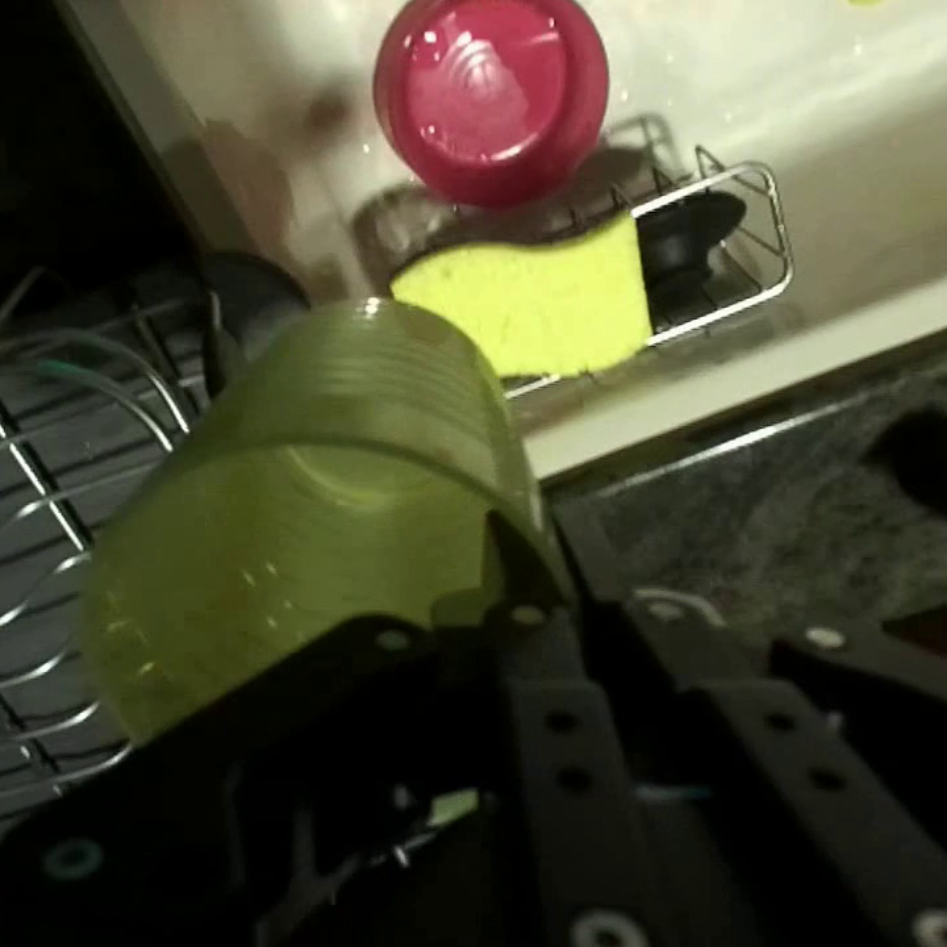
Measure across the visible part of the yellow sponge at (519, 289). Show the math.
True size ~ 6.6 cm
Edge pixels: (511, 244), (536, 374)
Size in pixels = sqrt((536 - 511)**2 + (374 - 244)**2) = 132 px
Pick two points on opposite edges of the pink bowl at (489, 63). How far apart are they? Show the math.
True size ~ 12.7 cm
Edge pixels: (375, 103), (605, 103)
Size in pixels = 605 - 375 = 230 px
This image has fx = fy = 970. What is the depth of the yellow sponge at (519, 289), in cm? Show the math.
Depth = focal length * true size / size in pixels = 970 * 6.6 / 132 = 48.5 cm
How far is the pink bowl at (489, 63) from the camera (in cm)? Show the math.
Depth = focal length * true size / size in pixels = 970 * 12.7 / 230 = 53.6 cm
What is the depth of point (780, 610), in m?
0.493
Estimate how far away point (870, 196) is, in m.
0.515
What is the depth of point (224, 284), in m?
0.368
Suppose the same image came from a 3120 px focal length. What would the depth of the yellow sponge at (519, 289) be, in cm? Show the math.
Depth = focal length * true size / size in pixels = 3120 * 6.6 / 132 = 156.0 cm
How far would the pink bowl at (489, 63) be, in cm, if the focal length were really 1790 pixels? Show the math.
Depth = focal length * true size / size in pixels = 1790 * 12.7 / 230 = 98.8 cm
